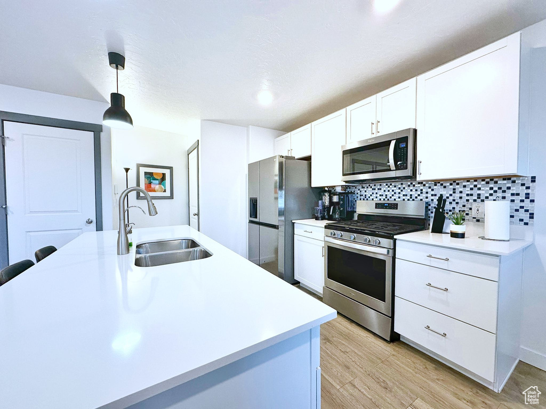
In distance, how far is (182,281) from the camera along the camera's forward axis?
95 centimetres

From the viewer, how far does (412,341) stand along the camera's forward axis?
1764 millimetres

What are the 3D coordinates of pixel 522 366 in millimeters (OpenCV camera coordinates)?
(1764, 1143, 1606)

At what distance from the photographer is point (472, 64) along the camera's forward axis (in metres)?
1.60

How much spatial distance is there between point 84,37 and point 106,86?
87 cm

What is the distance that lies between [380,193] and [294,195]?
41.3 inches

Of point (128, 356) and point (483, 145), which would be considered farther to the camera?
point (483, 145)

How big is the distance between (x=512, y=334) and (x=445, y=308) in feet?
1.56

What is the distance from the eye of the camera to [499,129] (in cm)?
150

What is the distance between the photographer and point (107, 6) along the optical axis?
135 centimetres

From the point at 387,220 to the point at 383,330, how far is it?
107 cm

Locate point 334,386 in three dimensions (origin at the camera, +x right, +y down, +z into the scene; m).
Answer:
(0.40, 1.17, 1.47)

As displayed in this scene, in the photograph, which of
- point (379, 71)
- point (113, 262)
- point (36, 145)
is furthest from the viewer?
point (36, 145)

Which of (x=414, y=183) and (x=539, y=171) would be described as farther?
(x=414, y=183)

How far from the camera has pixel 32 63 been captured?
1975 mm

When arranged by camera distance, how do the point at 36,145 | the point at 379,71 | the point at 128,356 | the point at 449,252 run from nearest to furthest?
the point at 128,356 → the point at 449,252 → the point at 379,71 → the point at 36,145

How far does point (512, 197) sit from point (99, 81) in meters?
3.75

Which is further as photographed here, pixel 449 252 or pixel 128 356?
pixel 449 252

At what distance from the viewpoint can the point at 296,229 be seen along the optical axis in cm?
297

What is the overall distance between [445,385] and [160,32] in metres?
3.01

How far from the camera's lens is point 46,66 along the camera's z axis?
2.03m

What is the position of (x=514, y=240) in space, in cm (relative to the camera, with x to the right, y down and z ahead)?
(169, 26, 159)

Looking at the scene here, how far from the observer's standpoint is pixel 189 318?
0.67 m
